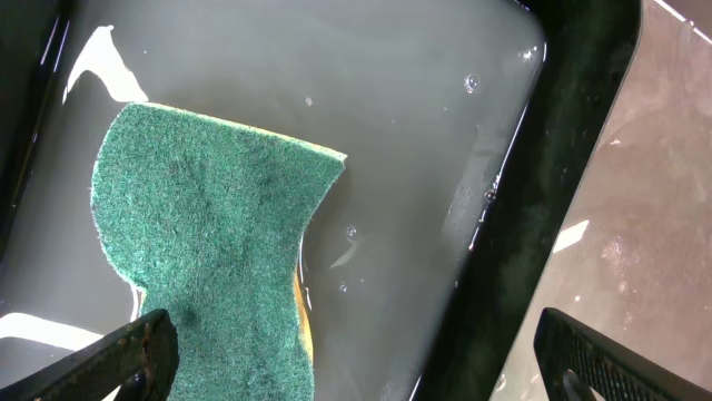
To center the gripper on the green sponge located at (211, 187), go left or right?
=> Left
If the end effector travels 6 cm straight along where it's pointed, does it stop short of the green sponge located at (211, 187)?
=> No
